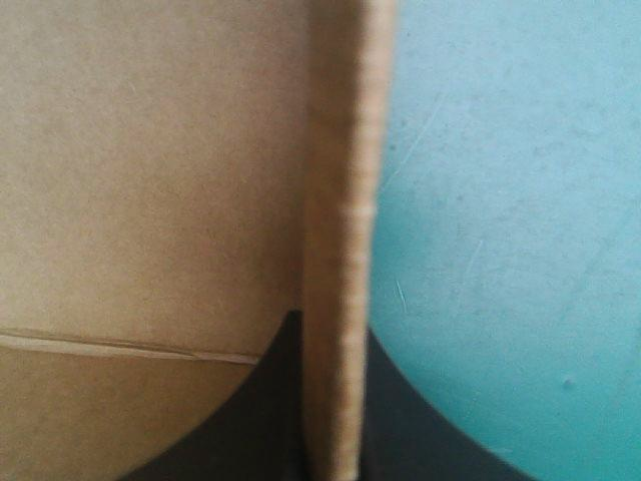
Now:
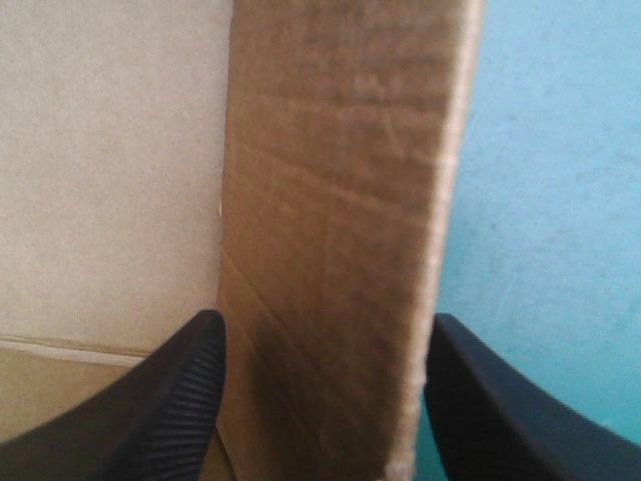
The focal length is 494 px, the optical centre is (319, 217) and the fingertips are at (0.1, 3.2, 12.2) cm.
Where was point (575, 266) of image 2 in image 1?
[535, 233]
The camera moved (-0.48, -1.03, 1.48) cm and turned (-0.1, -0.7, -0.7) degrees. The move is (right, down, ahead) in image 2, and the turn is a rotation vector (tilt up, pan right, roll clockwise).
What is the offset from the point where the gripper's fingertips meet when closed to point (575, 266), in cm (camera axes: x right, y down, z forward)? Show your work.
Same point in image 1: (535, 233)
Lens distortion: small
Corrected for the turn = (535, 233) rotated by (0.1, 0.7, 0.7) degrees = (542, 235)
Shift in x = 542 - 575 = -33 px
Pixels from centre = 542 - 319 = 223 px
Depth = (focal length * move right - pixels from centre * move ahead) / shift = (494 * (-0.48) - 223 * 1.48) / (-33) = (-237.12 - 330.04) / (-33) = -567.16 / (-33) = 17.2 cm
Right of the camera = (x - centre x) * depth / focal length = (575 - 319) * 17.2 / 494 = 8.9 cm
Down from the camera = (y - centre y) * depth / focal length = (266 - 217) * 17.2 / 494 = 1.7 cm
Offset = (right, down, depth) - fingertips = (8.9, 1.7, 17.2) - (0.1, 3.2, 12.2) = (8.8, -1.5, 5.0) cm
Is that point where the fingertips would close? no
